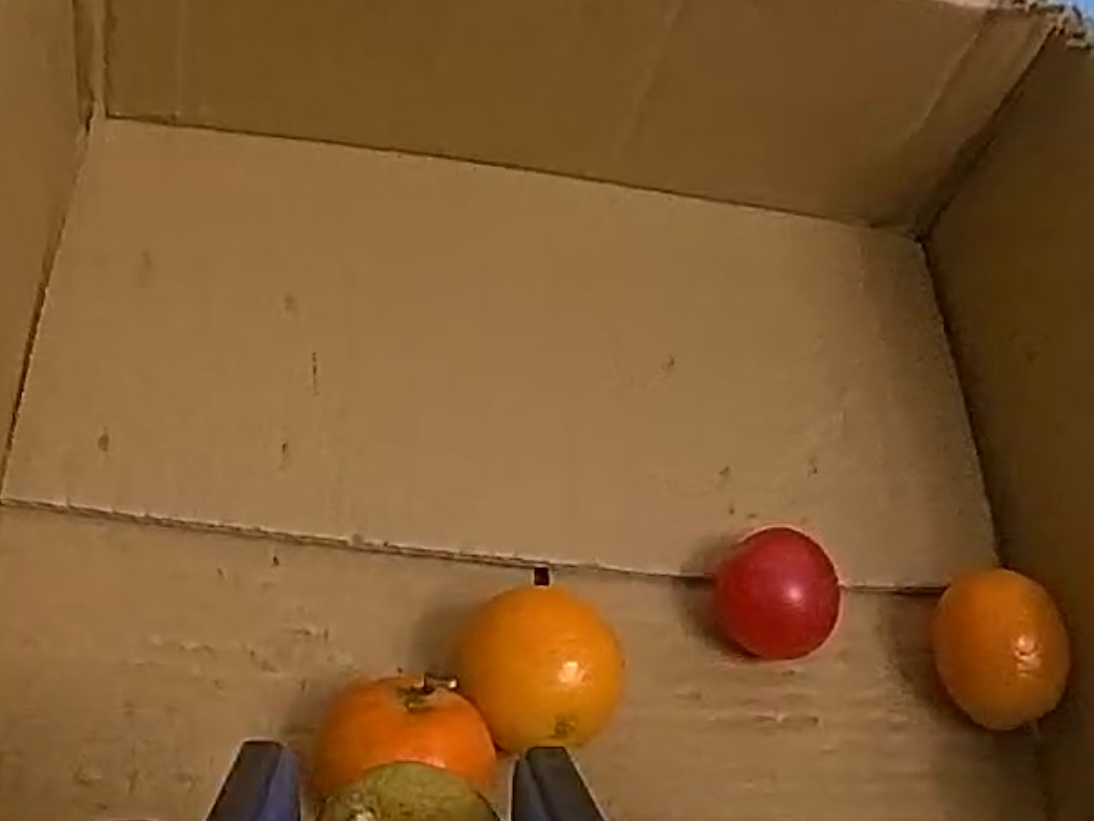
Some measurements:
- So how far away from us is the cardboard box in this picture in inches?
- The depth is 14.8 inches.
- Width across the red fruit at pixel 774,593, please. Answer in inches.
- I'd put it at 1.3 inches.
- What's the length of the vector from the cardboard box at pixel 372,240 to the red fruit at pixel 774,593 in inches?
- roughly 5.9 inches
